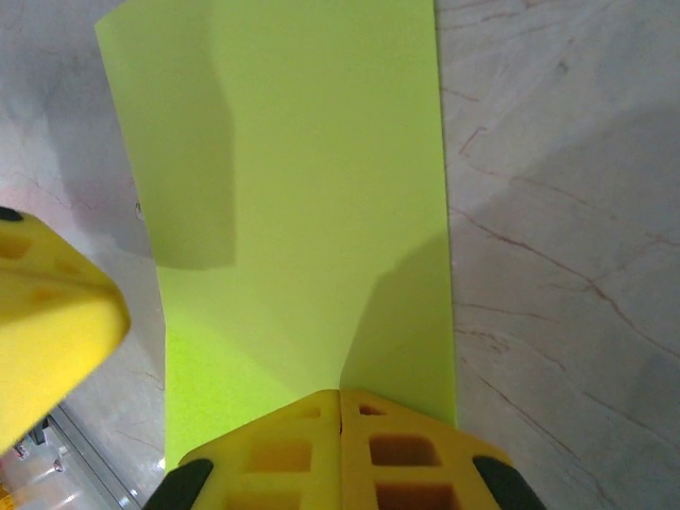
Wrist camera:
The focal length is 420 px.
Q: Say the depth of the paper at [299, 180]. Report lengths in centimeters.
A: ~8.1cm
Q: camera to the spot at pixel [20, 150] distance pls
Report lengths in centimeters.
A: ~17.8cm
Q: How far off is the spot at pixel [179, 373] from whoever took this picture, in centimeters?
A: ~13.2cm
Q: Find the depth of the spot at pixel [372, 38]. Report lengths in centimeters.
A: ~6.3cm
